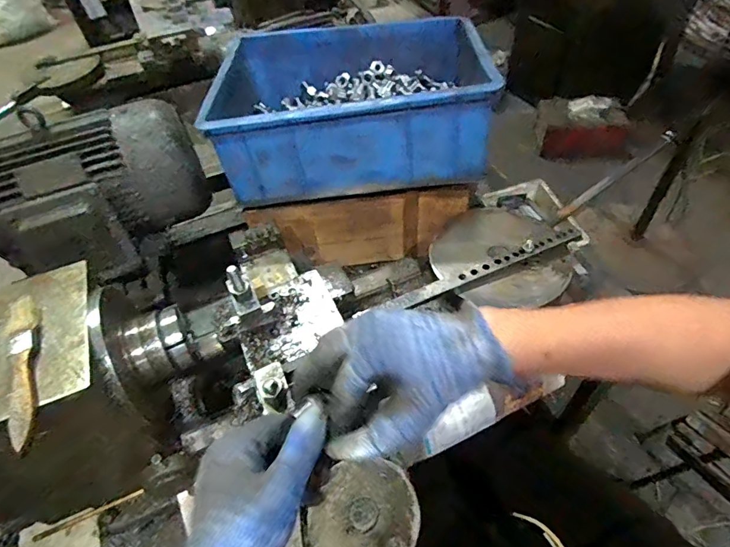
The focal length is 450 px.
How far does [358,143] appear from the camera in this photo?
1.992 feet

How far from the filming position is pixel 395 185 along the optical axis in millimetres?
660

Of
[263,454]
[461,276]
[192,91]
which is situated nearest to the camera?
[263,454]

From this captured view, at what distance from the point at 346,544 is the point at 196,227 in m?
0.687

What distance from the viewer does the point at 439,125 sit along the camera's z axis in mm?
593

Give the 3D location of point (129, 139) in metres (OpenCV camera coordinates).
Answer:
(-0.337, -0.191, 0.643)

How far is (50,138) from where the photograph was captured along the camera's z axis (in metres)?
0.637

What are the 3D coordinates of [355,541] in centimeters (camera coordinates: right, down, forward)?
(-0.8, 23.4, 38.9)

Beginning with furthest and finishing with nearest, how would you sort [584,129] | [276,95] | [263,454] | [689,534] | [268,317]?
[584,129], [689,534], [276,95], [268,317], [263,454]

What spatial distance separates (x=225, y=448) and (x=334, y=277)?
0.359m

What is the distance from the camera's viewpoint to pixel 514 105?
7.794ft

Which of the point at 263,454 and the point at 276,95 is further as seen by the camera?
the point at 276,95

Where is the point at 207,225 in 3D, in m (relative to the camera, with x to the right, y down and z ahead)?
(-0.318, -0.097, 0.904)

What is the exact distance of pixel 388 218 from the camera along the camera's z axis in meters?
0.716

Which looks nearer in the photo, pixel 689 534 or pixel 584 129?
pixel 689 534

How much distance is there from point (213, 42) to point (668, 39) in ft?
7.321

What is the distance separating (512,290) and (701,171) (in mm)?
1764

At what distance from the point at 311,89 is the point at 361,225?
26.7 centimetres

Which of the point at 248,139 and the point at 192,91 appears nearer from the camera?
the point at 248,139

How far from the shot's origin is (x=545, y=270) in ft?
1.957

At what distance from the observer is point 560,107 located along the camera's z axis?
81.12 inches

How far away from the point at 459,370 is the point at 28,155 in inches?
26.17

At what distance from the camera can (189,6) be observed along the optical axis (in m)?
1.177
